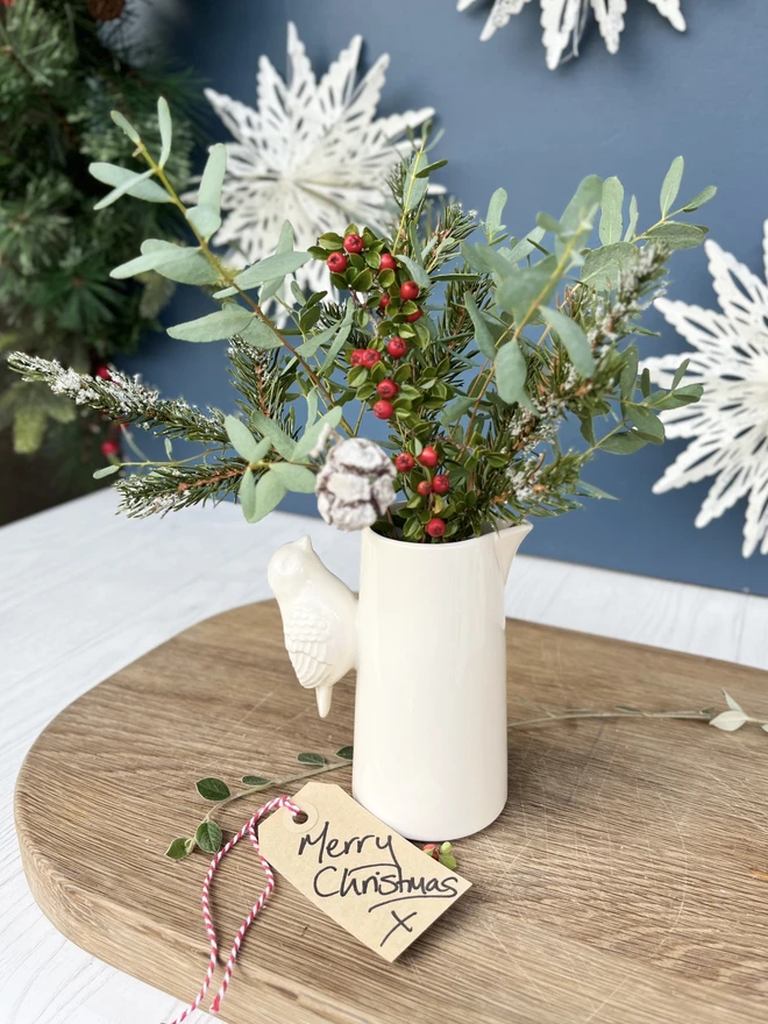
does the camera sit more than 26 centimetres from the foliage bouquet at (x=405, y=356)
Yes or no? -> Yes.
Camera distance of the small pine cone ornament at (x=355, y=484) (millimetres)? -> Approximately 545 millimetres.
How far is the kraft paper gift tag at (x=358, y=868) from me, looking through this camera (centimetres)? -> Approximately 64.8 centimetres.
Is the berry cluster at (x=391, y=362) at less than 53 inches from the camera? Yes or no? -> Yes.
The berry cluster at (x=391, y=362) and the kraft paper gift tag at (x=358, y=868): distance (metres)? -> Approximately 0.237 metres.
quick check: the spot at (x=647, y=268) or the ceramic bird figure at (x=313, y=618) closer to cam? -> The spot at (x=647, y=268).
